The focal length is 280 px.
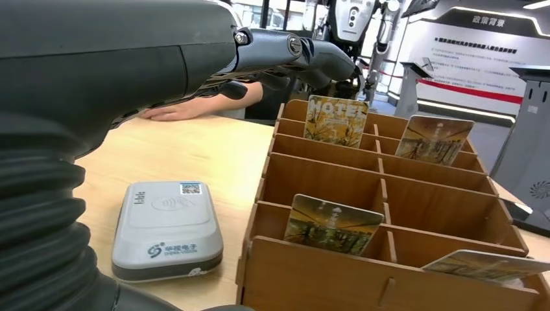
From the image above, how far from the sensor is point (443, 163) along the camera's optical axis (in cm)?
22.5

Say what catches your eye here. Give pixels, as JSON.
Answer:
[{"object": "card reader", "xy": [167, 228]}, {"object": "wooden box", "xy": [383, 226]}]

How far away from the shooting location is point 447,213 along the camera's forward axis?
0.21 metres

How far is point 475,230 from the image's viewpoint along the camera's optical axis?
0.21 metres

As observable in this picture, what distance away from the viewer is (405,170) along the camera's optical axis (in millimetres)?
224

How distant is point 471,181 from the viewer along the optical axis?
8.71 inches

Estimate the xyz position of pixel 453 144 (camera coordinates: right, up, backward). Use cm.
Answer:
(13.9, 1.1, -21.5)

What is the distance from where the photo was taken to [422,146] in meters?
0.22

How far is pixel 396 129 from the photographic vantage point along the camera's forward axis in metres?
0.26

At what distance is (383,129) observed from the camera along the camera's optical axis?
0.26 m

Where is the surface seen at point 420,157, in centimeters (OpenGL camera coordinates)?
(11.7, 0.1, -22.4)
